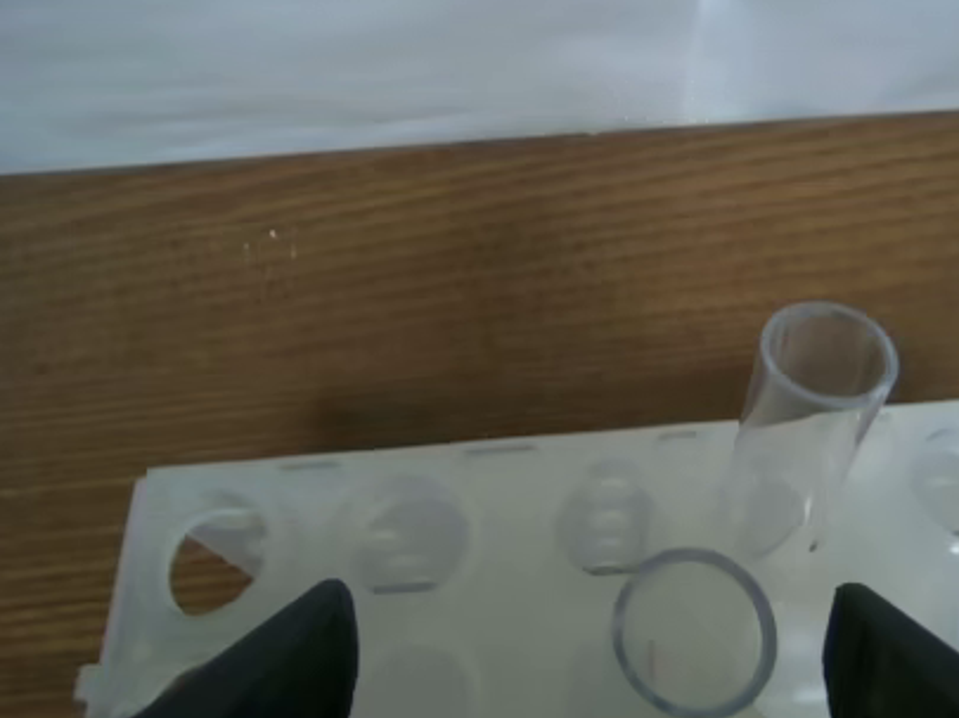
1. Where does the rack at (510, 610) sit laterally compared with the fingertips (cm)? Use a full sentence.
Centering the tool tip on the rack at (510, 610) calls for a sideways translation of 1.2 centimetres left.
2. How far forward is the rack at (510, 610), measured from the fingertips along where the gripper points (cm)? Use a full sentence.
The axial distance from the jaws to the rack at (510, 610) is 1.3 centimetres.
